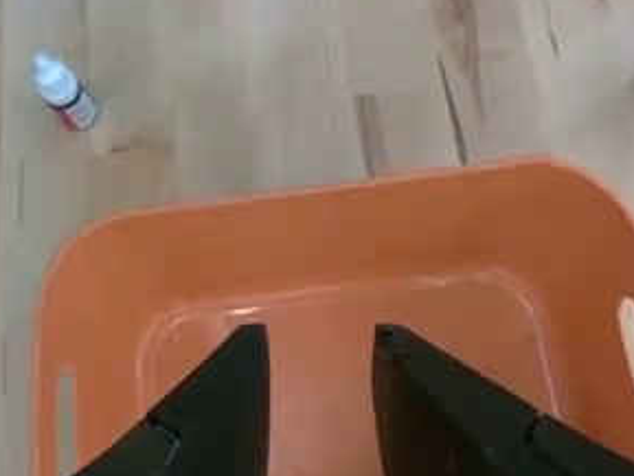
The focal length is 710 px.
**Give me the depth of pixel (x=137, y=119). Report lengths in mm. Return JSON.**
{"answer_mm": 350}

**Give me the depth of pixel (x=27, y=288). Report lengths in mm. Return JSON.**
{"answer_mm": 322}

**Compare the depth of pixel (x=551, y=369) and pixel (x=422, y=389). Which is farther? Return JSON.**
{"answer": "pixel (x=551, y=369)"}

**pixel (x=444, y=255) or pixel (x=621, y=38) nearer to camera
Return JSON.**
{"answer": "pixel (x=444, y=255)"}

